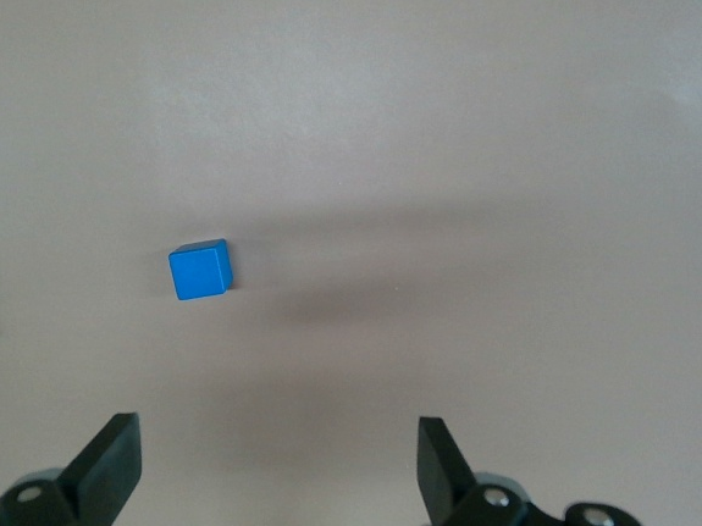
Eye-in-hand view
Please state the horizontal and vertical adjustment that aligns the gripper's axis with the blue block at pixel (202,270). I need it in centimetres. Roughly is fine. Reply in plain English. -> The in-plane displacement between the gripper axis and the blue block at pixel (202,270) amounts to 10 centimeters to the left and 1 centimeter up.
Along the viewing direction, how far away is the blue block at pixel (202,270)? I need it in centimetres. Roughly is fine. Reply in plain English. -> Measured from the camera, the blue block at pixel (202,270) is 48 centimeters away.
